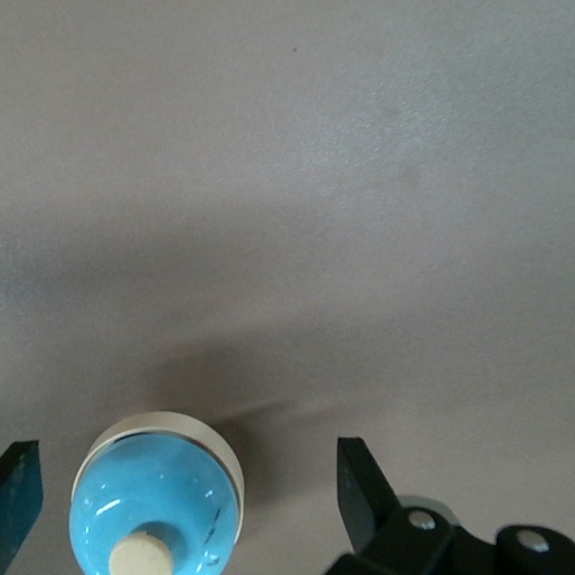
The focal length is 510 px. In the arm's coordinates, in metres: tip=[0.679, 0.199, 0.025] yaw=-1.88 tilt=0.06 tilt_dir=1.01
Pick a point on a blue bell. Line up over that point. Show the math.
Blue bell: at (155, 502)
Spot straight below the gripper: (195, 417)
Gap right in the picture ≈ -0.010 m
Gap up in the picture ≈ -0.015 m
Picture right, in the arm's axes = (cos(yaw), sin(yaw)) = (cos(-1.88), sin(-1.88)) = (-0.304, -0.953)
Picture up, in the arm's axes = (-sin(yaw), cos(yaw)) = (0.953, -0.304)
Move = gap right * picture right + gap up * picture up = -0.010 * (-0.304, -0.953) + (-0.015) * (0.953, -0.304) = (-0.011, 0.014) m
Target = tip + move = (0.679, 0.199) + (-0.011, 0.014) = (0.668, 0.213) m
Distance to move = sqrt((-0.011)^2 + 0.014^2) = 0.018 m
Lined up before moving (within 0.02 m)? 0.018 < 0.02, so yes
